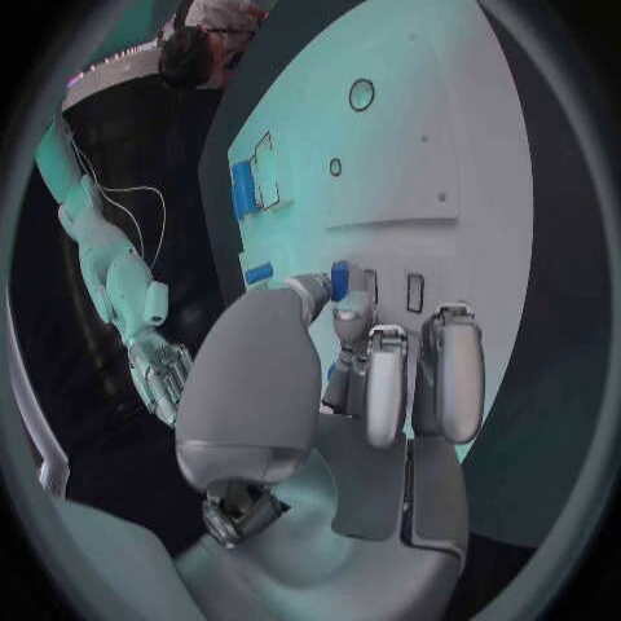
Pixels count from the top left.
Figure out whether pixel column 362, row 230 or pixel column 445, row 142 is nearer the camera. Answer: Pixel column 445, row 142
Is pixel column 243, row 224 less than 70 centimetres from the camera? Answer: Yes
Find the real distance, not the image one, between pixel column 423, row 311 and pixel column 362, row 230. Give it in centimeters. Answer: 7 centimetres
